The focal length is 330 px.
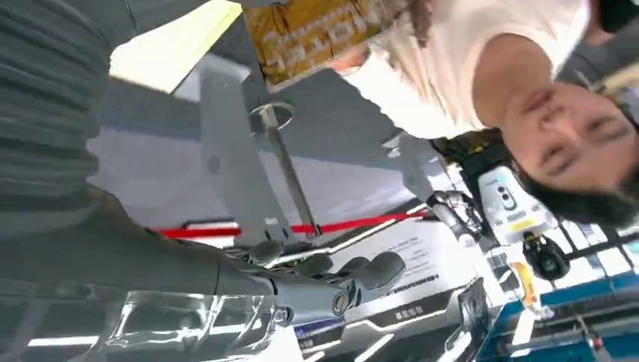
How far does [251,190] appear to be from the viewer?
1375mm

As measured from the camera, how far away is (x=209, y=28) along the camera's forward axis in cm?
55.3

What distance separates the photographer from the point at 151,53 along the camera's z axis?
55.2 cm

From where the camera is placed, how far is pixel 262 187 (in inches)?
55.38

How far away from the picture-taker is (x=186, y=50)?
1.882 feet

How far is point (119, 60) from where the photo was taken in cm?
54.1

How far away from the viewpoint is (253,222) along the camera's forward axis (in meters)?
1.33

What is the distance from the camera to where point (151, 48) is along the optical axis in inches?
21.36
